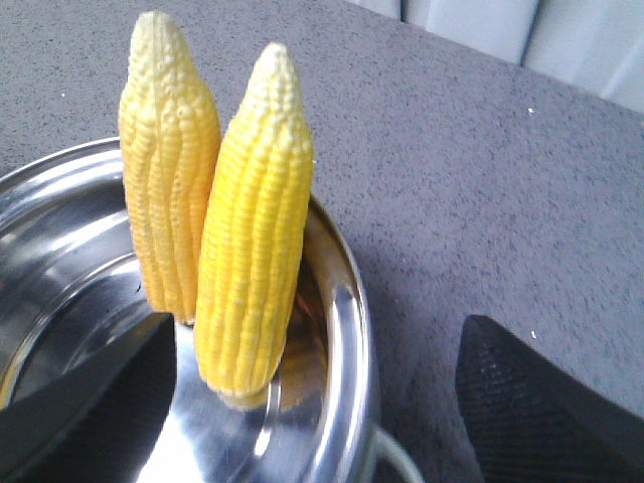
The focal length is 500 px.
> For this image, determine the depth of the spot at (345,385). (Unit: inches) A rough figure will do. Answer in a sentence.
The spot at (345,385) lies at roughly 8in from the camera.
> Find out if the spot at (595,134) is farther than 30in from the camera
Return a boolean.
false
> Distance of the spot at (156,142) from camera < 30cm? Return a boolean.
true
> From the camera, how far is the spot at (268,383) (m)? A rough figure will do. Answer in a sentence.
The spot at (268,383) lies at roughly 0.30m from the camera.
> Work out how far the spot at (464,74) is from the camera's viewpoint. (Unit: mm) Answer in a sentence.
From the lens, the spot at (464,74) is about 492mm away.
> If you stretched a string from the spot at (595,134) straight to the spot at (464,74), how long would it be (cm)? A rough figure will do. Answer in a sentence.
As the crow flies, the spot at (595,134) to the spot at (464,74) is 13cm.
